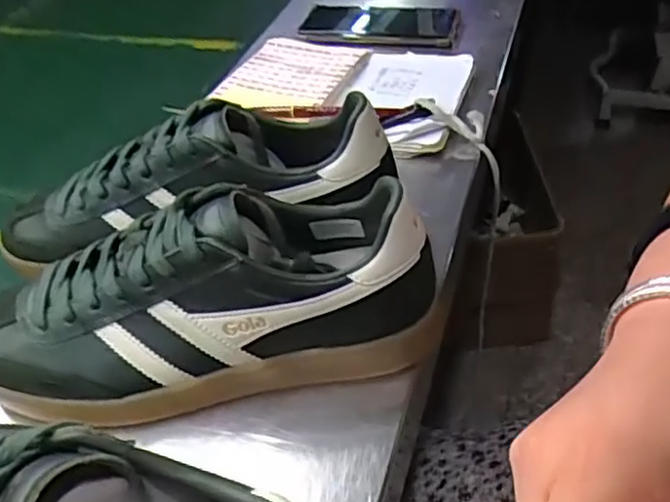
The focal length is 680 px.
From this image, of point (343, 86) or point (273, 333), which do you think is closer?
point (273, 333)

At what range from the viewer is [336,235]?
1.325 ft

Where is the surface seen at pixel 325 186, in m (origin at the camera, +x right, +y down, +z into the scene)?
(-0.005, -0.039, 0.419)

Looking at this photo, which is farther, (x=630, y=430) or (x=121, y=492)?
(x=121, y=492)

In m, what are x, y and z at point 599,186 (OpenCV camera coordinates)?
(0.596, -0.146, 1.481)

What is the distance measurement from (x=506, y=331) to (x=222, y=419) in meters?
0.92

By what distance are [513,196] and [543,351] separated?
32.8 centimetres

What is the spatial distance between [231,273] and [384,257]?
77 millimetres

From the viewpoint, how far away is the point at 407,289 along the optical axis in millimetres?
363

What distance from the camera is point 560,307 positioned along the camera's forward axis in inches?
51.84

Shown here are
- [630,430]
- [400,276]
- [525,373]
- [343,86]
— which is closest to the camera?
[630,430]

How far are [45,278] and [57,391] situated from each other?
0.215 feet

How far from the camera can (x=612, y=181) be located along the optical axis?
4.893 ft

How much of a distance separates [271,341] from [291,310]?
2.4 centimetres

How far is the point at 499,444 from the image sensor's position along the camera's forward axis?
51.1 cm

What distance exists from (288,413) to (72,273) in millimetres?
143

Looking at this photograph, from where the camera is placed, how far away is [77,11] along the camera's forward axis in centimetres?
126.2

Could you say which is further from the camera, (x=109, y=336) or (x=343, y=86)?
(x=343, y=86)

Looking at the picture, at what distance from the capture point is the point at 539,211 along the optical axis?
1.43m

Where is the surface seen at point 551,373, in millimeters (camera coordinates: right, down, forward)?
(413, 235, 1256)

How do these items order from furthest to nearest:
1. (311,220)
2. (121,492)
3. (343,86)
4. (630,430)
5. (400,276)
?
(343,86) → (311,220) → (400,276) → (121,492) → (630,430)

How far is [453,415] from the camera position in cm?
116.5

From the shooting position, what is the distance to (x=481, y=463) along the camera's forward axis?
1.659ft
